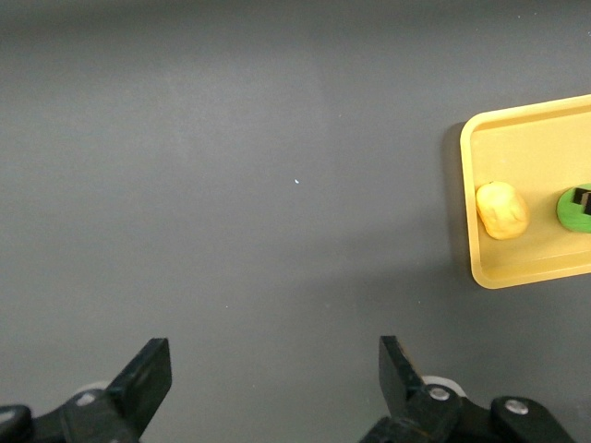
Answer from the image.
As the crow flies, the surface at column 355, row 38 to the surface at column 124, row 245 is 0.46 m.
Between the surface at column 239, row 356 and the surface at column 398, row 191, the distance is 0.36 m.
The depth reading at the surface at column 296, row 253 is 0.55 m.
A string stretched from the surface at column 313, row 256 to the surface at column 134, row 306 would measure 0.29 m.
